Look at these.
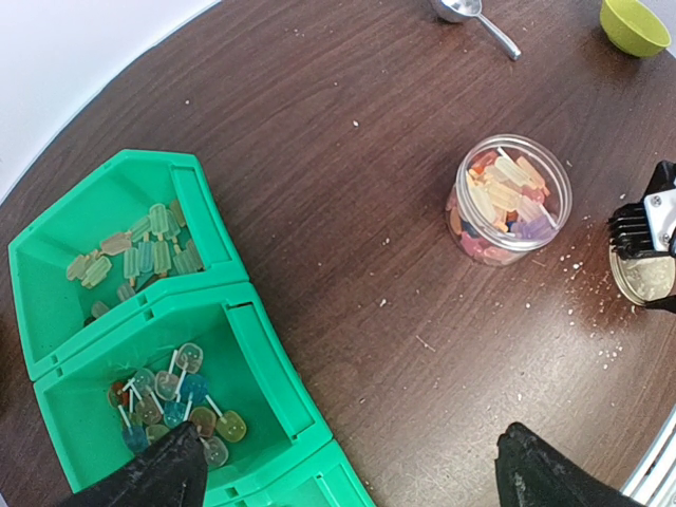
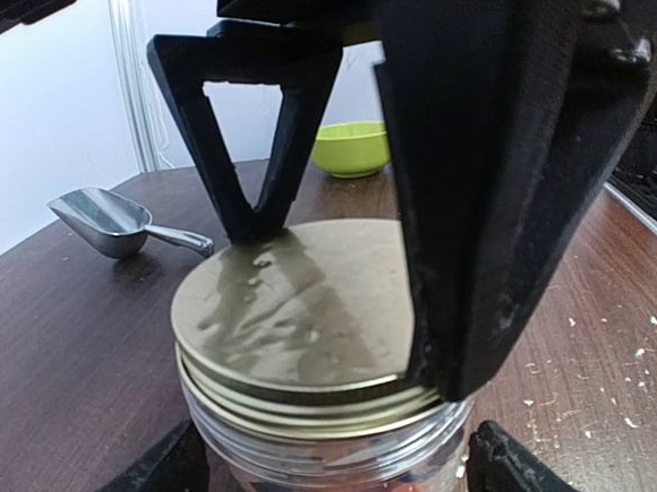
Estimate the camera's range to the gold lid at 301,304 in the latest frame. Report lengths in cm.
8.0
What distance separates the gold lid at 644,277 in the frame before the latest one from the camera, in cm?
25.1
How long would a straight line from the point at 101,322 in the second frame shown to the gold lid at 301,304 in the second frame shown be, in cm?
19.9
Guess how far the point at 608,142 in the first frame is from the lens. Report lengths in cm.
29.3
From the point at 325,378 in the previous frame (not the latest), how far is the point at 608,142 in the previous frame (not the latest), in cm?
36.5
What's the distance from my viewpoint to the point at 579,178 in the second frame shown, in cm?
4.9
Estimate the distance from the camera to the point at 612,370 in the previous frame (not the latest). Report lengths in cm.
24.0
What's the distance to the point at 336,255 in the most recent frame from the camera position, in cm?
10.1
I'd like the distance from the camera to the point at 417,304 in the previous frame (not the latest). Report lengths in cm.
26.2
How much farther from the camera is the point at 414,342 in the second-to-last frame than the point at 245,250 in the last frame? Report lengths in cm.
14.3
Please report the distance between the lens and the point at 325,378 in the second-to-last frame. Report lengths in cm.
25.2
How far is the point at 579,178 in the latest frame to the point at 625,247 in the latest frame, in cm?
25.3
